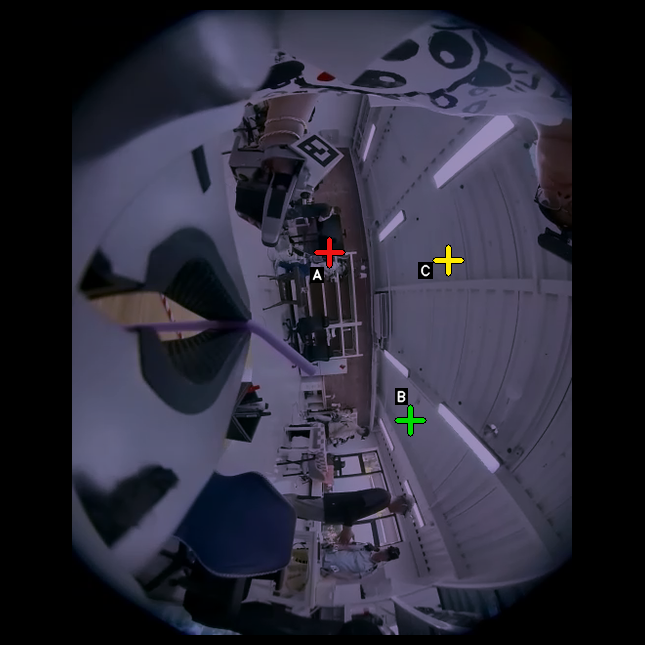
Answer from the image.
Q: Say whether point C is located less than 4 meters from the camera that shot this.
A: yes
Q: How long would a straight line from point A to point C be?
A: 3.29 meters
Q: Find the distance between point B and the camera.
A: 3.09 meters
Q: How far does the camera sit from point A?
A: 4.28 meters
